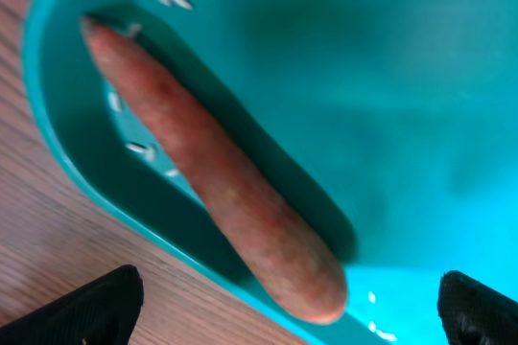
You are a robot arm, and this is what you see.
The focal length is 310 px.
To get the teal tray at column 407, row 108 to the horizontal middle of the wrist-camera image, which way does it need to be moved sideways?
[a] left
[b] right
[a] left
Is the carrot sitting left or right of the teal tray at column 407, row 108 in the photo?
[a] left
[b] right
[a] left
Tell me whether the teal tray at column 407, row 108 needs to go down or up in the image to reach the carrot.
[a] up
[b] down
[b] down
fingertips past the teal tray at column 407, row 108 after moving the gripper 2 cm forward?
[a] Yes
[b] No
[b] No
